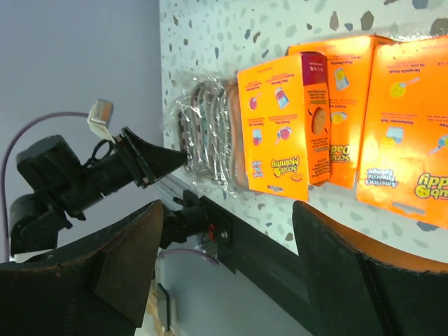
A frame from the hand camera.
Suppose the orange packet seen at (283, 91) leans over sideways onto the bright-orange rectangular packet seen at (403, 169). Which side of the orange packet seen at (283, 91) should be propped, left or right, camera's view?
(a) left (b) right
b

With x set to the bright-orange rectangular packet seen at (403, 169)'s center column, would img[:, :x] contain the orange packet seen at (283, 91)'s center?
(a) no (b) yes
b

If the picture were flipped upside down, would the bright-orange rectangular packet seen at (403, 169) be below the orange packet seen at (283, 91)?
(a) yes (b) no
b

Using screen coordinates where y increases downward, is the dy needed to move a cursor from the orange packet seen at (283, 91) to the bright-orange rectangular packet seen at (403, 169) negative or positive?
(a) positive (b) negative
a

